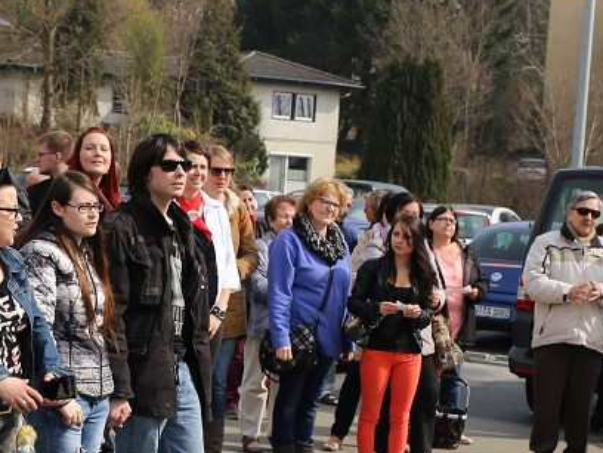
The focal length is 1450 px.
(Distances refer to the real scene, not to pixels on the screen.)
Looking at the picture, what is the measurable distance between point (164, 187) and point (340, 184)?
12.8 ft

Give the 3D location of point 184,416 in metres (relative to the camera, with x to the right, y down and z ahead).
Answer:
(-0.54, 0.87, 6.61)

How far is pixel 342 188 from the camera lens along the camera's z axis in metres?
10.0

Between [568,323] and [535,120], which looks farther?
[535,120]

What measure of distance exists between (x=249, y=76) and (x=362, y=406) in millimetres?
50943

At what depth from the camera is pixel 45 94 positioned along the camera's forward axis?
143 feet

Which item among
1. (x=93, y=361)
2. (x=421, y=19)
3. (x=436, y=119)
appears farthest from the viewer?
(x=421, y=19)

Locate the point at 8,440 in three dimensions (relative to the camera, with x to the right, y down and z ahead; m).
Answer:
(-1.17, 0.85, 5.66)

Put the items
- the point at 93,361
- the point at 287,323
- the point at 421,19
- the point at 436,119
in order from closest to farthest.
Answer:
the point at 93,361 → the point at 287,323 → the point at 436,119 → the point at 421,19

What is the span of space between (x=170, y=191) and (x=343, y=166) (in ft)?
211

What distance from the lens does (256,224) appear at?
1183 cm

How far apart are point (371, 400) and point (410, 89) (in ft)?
142

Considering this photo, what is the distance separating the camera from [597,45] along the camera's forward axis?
68418mm

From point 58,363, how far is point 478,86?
5970 cm

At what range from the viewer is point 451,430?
38.9ft

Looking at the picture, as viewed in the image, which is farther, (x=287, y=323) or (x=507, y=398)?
(x=507, y=398)

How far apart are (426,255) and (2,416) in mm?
5073

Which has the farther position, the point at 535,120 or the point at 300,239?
the point at 535,120

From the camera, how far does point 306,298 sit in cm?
1009

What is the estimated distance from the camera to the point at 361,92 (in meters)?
72.2

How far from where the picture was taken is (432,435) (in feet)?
36.7

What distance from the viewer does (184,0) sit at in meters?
56.0

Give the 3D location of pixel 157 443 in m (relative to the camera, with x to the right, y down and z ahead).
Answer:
(-0.65, 0.98, 6.52)
